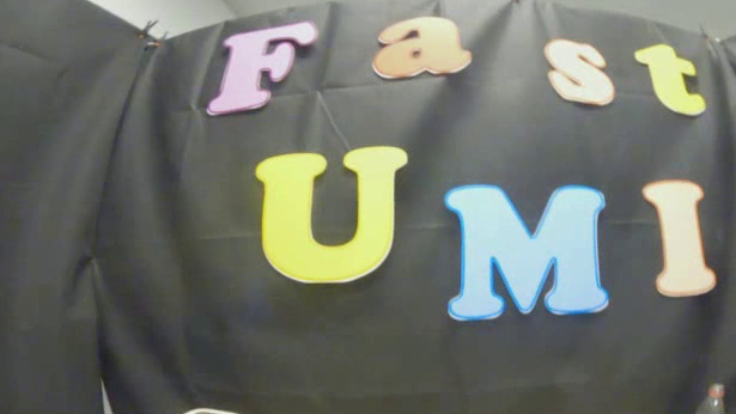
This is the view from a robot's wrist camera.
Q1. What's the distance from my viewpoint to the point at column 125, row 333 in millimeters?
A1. 511

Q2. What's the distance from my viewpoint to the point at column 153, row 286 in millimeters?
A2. 514

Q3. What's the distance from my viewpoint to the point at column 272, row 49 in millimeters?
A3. 578

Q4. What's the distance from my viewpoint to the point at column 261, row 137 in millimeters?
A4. 525

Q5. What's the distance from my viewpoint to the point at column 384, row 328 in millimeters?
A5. 447

